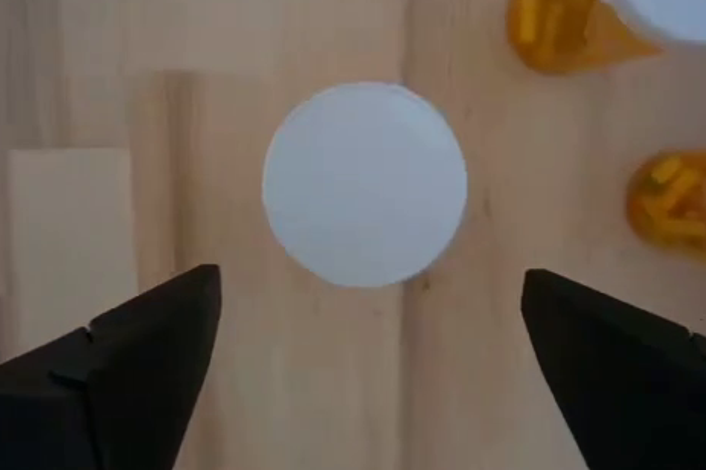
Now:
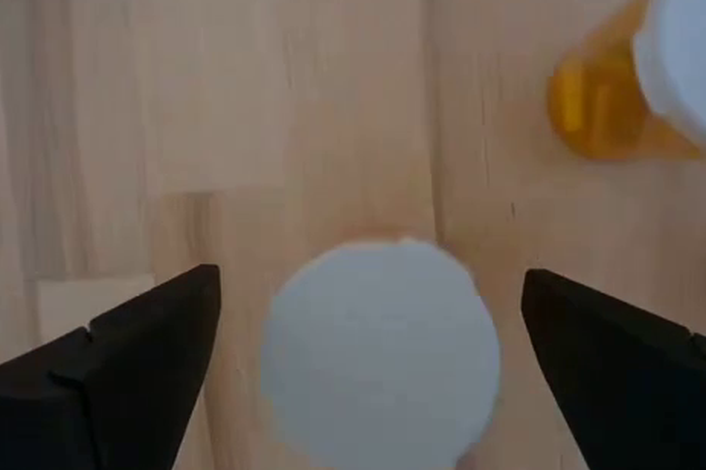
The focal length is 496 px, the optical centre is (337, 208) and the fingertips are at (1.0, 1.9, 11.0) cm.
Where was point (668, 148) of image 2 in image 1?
[607, 45]
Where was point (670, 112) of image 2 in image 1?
[615, 0]
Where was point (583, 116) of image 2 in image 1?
[536, 30]
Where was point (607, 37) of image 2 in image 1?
out of view
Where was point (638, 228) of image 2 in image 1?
[569, 136]
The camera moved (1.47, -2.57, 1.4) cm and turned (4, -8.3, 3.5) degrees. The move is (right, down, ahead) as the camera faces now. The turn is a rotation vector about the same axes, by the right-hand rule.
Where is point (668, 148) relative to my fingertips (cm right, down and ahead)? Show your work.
Match in image 1: (607, 45)
Lens distortion: small
Corrected for the turn = (607, 45) rotated by (-4, 8.3, -3.5) degrees = (690, 50)
Shift in y = 50 - 148 = -98 px
Pixels from centre = 50 - 208 = -158 px
Depth = (focal length × move down - pixels from centre × move ahead) / shift = (496 × (-2.57) - (-158) × 1.4) / (-98) = (-1274.72 - (-221.2)) / (-98) = -1053.52 / (-98) = 10.8 cm
Right of the camera = (x - centre x) × depth / focal length = (668 - 337) × 10.8 / 496 = 7.2 cm
Down from the camera = (y - centre y) × depth / focal length = (148 - 208) × 10.8 / 496 = -1.3 cm
Offset = (right, down, depth) - fingertips = (7.2, -1.3, 10.8) - (1.0, 1.9, 11.0) = (6.2, -3.2, -0.2) cm
Between the fingers? no
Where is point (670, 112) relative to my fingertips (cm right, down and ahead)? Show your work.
Match in image 1: (615, 0)
Lens distortion: small
Corrected for the turn = (615, 0) rotated by (-4, 8.3, -3.5) degrees = (695, 2)
Shift in y = 2 - 112 = -110 px
Pixels from centre = 2 - 208 = -206 px
Depth = (focal length × move down - pixels from centre × move ahead) / shift = (496 × (-2.57) - (-206) × 1.4) / (-110) = (-1274.72 - (-288.4)) / (-110) = -986.32 / (-110) = 9.0 cm
Right of the camera = (x - centre x) × depth / focal length = (670 - 337) × 9.0 / 496 = 6.0 cm
Down from the camera = (y - centre y) × depth / focal length = (112 - 208) × 9.0 / 496 = -1.7 cm
Offset = (right, down, depth) - fingertips = (6.0, -1.7, 9.0) - (1.0, 1.9, 11.0) = (5.0, -3.6, -2.0) cm
Between the fingers? no
